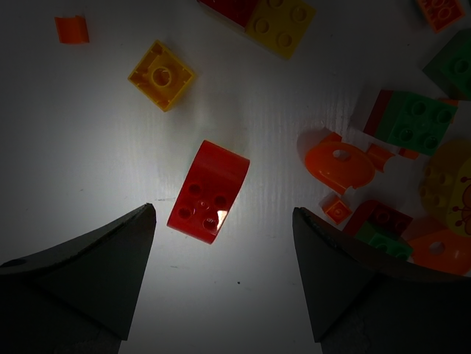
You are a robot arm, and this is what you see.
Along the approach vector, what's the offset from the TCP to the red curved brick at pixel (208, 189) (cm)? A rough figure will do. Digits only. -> 2
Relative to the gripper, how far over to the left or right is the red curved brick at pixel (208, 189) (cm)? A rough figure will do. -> left by 1
